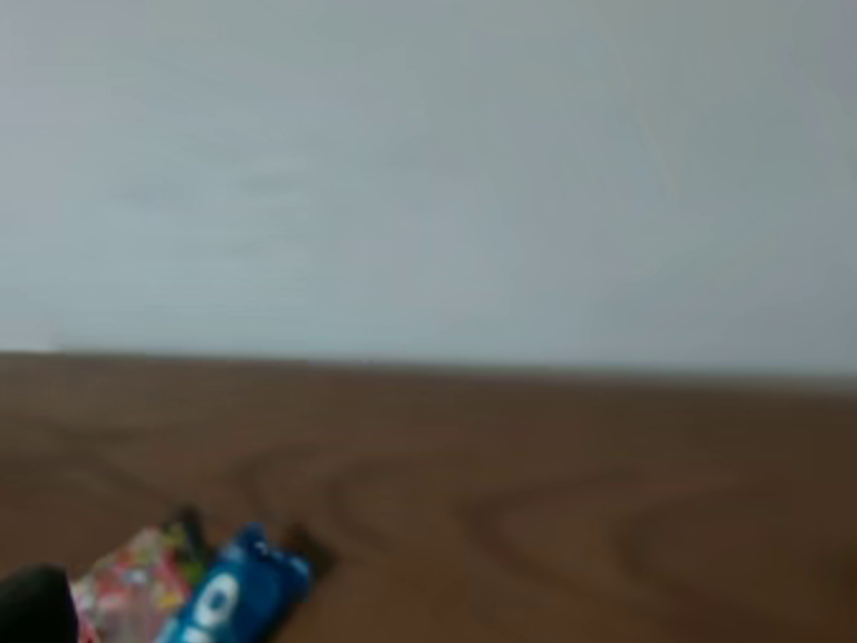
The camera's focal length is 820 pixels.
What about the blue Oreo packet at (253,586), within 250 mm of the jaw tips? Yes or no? no
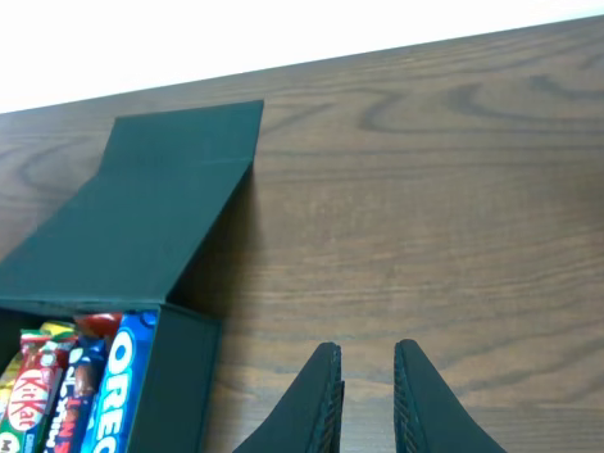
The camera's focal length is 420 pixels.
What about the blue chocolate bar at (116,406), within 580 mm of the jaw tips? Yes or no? yes
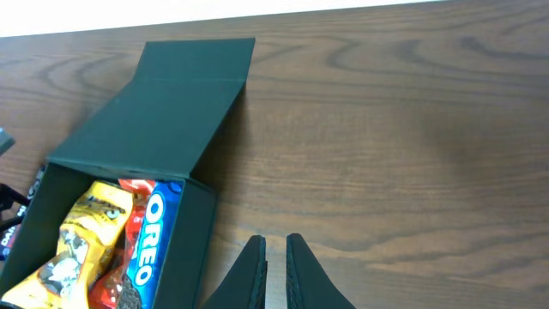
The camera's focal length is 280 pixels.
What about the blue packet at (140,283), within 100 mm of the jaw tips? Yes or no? no
